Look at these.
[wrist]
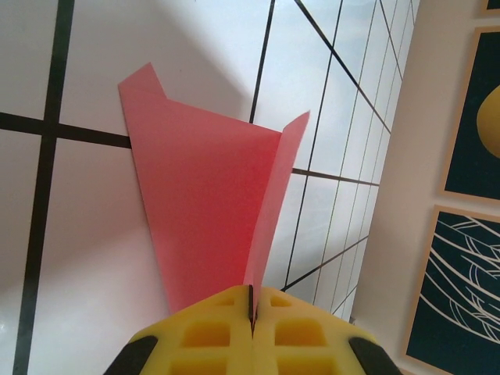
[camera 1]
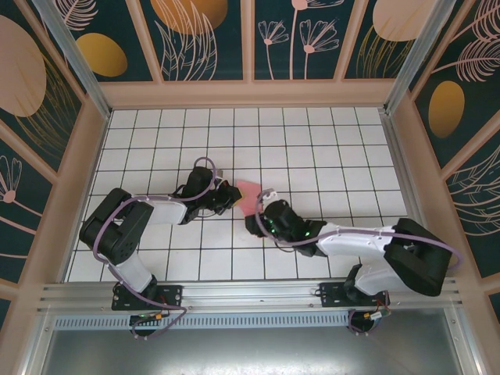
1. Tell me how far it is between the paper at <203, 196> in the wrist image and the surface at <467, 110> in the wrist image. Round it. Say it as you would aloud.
Sixty-six centimetres.
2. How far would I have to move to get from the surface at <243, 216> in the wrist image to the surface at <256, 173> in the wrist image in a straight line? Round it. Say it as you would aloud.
Two centimetres.
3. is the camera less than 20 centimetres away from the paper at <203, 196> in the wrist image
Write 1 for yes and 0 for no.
1
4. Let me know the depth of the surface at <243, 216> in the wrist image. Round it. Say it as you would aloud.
Fourteen centimetres.
